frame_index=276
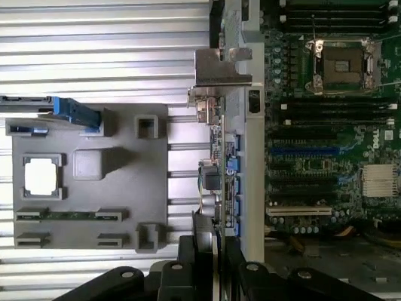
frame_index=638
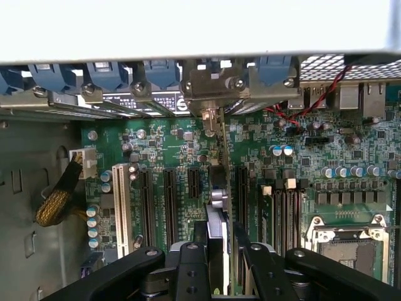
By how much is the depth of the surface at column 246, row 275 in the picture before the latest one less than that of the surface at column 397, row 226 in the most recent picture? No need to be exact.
116 mm
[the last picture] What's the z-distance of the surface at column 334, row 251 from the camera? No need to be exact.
218 mm
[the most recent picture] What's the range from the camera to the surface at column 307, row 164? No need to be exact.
213 mm
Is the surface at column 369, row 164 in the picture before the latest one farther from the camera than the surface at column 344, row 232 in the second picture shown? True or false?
True
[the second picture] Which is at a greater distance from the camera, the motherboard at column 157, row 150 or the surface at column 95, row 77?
The motherboard at column 157, row 150
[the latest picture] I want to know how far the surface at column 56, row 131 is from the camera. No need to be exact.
188 mm
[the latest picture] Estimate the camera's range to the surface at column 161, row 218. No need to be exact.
217 mm
